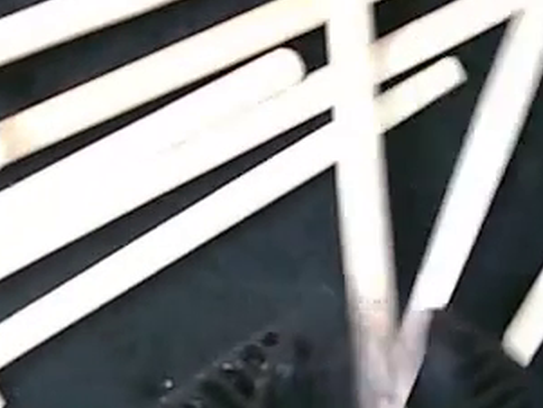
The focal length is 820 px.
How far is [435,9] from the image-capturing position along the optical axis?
0.125 m

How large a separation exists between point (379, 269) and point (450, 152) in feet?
0.073

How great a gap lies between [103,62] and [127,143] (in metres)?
0.013

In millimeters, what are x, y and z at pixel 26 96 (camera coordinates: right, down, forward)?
(-37, -16, 133)

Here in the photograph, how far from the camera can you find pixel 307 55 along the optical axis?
0.129 m

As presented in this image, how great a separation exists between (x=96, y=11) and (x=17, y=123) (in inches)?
0.84

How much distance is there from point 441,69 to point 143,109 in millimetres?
47

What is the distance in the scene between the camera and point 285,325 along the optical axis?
5.07 inches

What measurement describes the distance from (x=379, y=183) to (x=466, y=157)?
0.58 inches

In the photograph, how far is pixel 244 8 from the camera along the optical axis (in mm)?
128

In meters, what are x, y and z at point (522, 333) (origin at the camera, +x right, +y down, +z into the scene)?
(0.044, 0.022, 0.138)

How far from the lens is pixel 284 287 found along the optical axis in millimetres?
139

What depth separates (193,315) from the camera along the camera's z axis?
0.464 ft

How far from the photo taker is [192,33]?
0.424ft

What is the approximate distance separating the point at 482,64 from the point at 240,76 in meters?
0.038

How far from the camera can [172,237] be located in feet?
0.448

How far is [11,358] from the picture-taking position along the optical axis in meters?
0.143

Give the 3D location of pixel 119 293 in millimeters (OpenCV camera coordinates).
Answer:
(-25, 15, 140)
